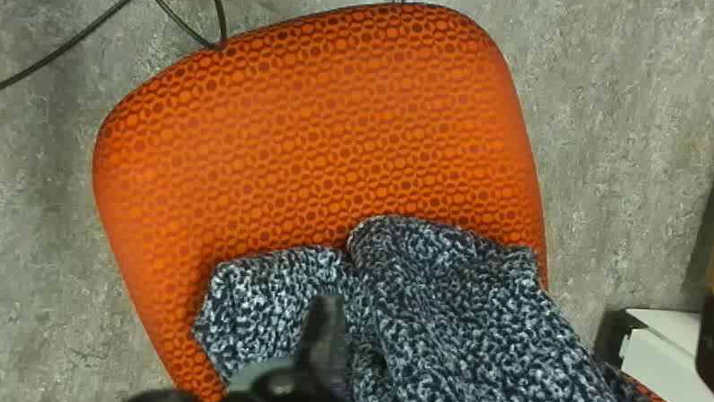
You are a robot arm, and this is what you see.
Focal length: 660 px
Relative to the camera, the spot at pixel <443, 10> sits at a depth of 78.6 cm.
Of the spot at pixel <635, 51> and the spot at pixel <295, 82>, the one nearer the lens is the spot at pixel <295, 82>.
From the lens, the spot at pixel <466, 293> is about 67.2 cm away.
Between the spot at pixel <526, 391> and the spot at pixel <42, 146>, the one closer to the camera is the spot at pixel <526, 391>.
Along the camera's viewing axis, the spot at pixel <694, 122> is 140.5 cm out.
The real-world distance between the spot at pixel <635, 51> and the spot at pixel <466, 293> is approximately 88.4 cm.
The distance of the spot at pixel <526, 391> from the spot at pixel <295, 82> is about 42.0 cm.
